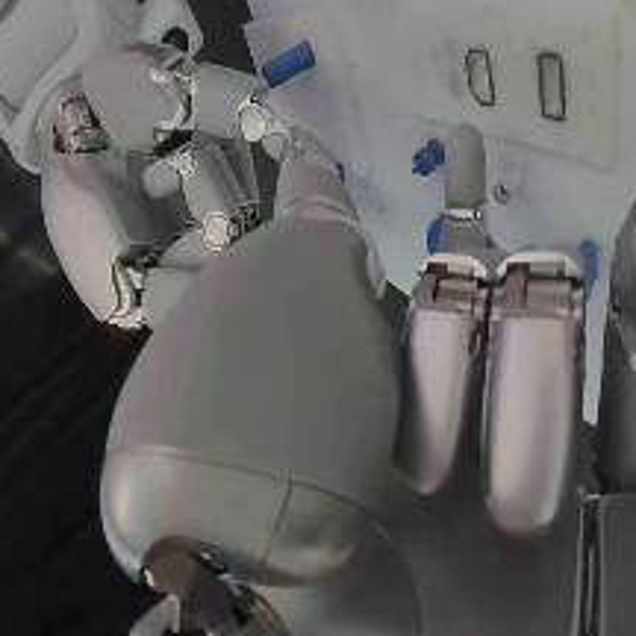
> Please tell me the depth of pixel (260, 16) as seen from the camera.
12 in.
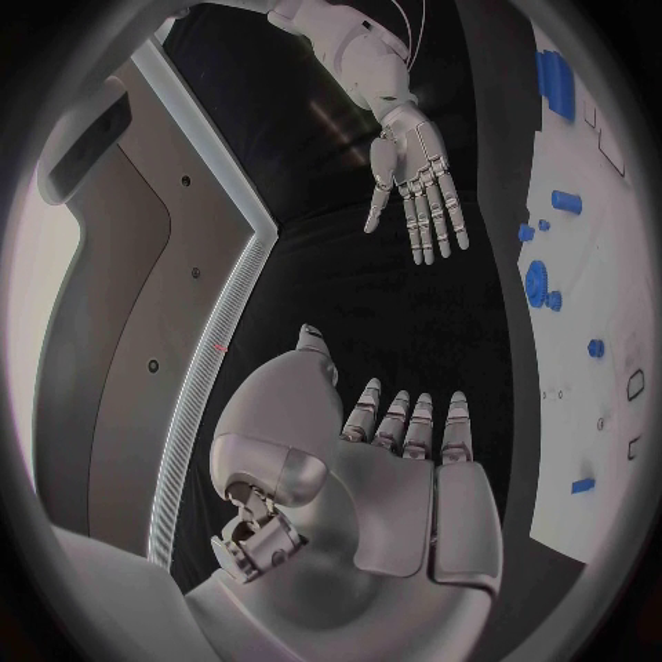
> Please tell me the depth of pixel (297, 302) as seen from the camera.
45 in.
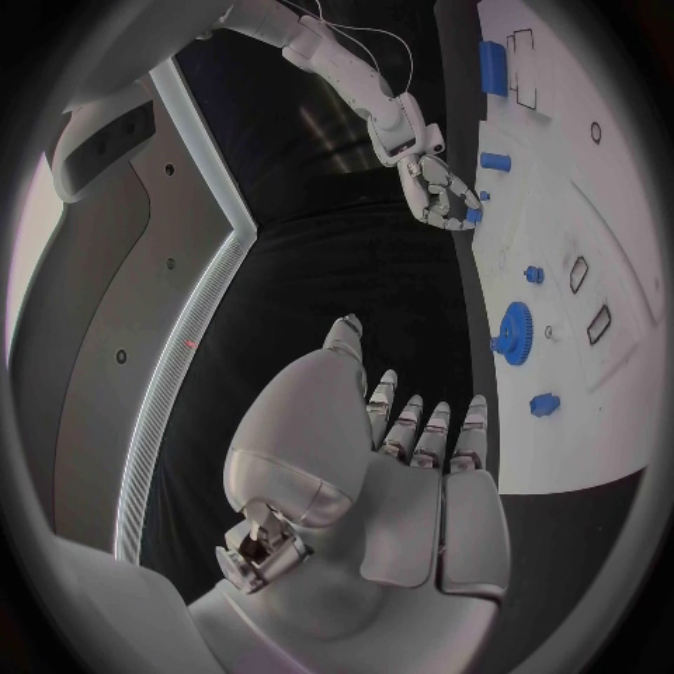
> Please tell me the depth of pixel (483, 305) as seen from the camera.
11 in.
